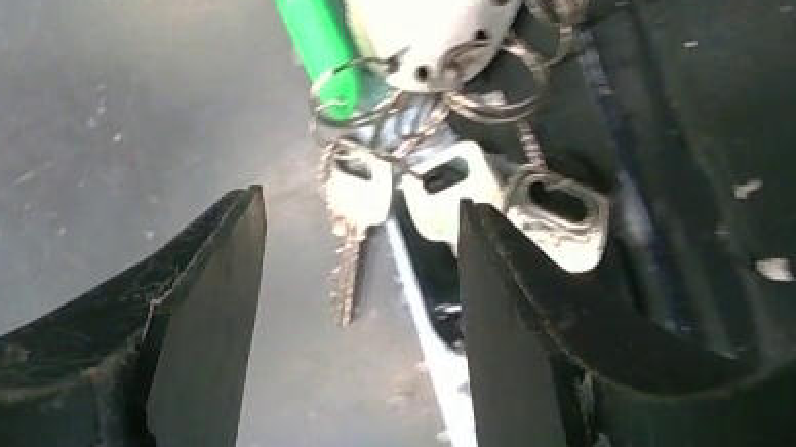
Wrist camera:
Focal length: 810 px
Question: To set a cup at the far left of the pair in the image, next to which object should it go, the green key at (316, 29) or the silver key at (458, 173)?
Answer: the green key

Question: If someone behind the camera can't find the green key at (316, 29), should I say check to the right or left of the silver key at (458, 173)?
Answer: left

